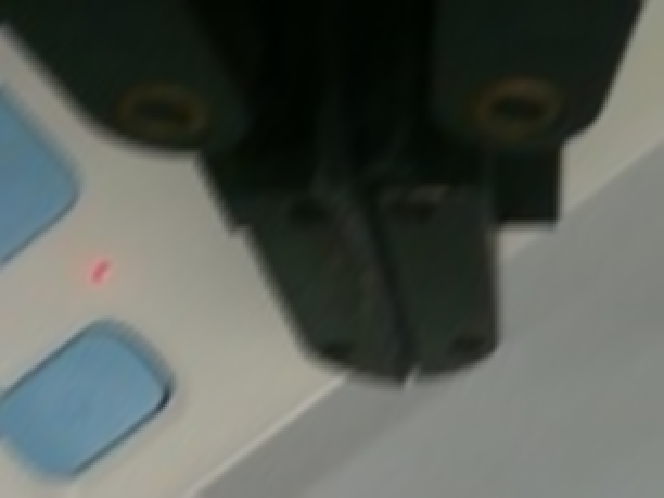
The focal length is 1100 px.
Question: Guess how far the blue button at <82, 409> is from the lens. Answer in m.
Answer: Approx. 0.121 metres

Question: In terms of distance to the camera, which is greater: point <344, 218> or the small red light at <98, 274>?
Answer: The small red light at <98, 274>

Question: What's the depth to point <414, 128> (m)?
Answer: Approx. 0.079 metres

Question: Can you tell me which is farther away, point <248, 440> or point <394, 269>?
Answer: Point <248, 440>

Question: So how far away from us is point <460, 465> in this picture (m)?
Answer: Approx. 0.155 metres

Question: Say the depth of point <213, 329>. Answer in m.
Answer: Approx. 0.118 metres

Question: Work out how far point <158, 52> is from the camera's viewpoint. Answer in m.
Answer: Approx. 0.069 metres

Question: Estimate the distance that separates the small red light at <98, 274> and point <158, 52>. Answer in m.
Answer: Approx. 0.053 metres

